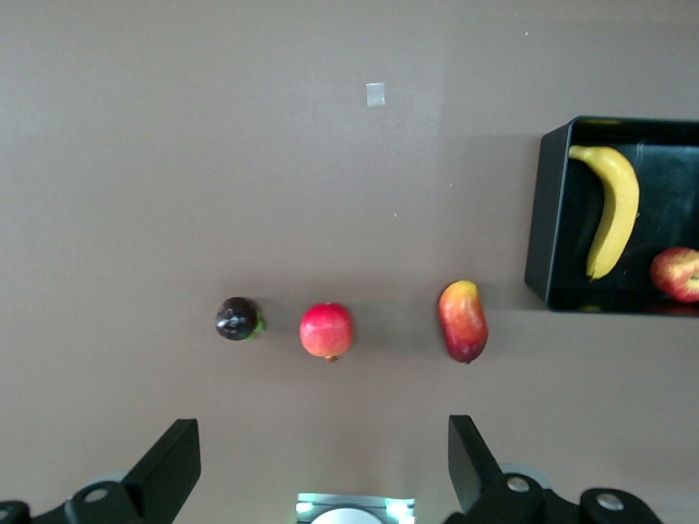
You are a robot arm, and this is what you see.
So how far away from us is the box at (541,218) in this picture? Around 22.6 in
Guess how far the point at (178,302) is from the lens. Around 25.4 in
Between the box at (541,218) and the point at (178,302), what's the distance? Around 21.3 in
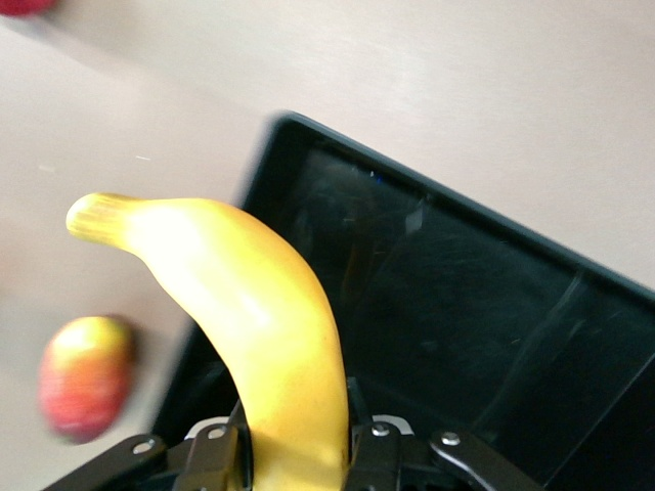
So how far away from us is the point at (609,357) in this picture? Around 12.1 in
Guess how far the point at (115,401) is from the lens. Around 13.4 in
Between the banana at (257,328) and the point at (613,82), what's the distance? Around 11.3 in
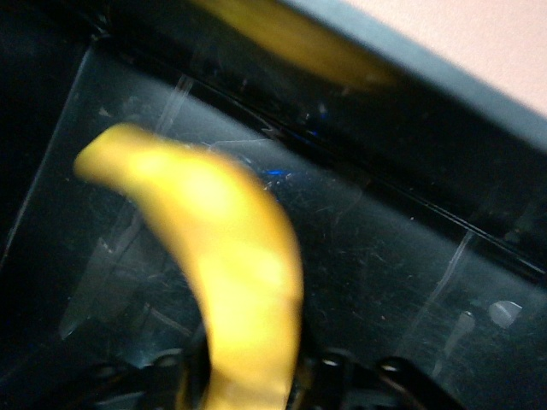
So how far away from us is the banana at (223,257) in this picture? Around 4.8 in
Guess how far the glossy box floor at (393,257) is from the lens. Around 6.0 in
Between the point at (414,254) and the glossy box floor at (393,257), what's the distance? Around 0.4 in
